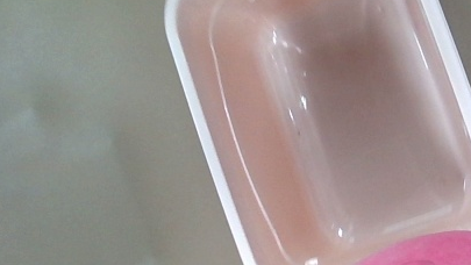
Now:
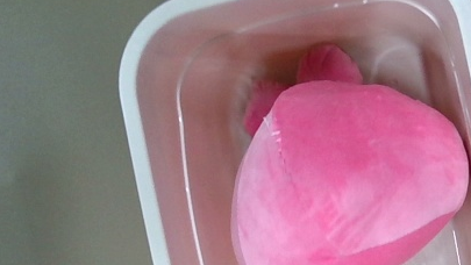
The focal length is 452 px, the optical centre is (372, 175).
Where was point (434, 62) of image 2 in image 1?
out of view
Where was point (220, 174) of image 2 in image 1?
[253, 101]
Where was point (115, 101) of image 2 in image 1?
[173, 66]
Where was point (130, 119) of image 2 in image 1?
[177, 51]
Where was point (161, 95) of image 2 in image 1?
[197, 35]
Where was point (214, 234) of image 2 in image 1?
[251, 141]
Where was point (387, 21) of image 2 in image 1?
out of view
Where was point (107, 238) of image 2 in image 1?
[181, 174]
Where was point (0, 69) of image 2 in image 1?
[92, 58]
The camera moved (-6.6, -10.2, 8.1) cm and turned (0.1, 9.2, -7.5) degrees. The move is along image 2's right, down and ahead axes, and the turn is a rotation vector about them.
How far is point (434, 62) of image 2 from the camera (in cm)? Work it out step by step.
In image 1: out of view, so can't triangulate
Estimated depth: about 39.9 cm
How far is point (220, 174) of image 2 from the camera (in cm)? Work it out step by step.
In image 1: (253, 101)
Lens distortion: small
With the camera's turn undone = (253, 101) rotated by (-0.1, -9.2, 7.5) degrees = (183, 77)
Shift in y = 77 - 174 = -97 px
Pixels from centre = 77 - 175 = -98 px
Depth = (focal length * move down - pixels from centre * move ahead) / shift = (452 * (-10.2) - (-98) * 8.1) / (-97) = (-4610.4 - (-793.8)) / (-97) = -3816.6 / (-97) = 39.3 cm
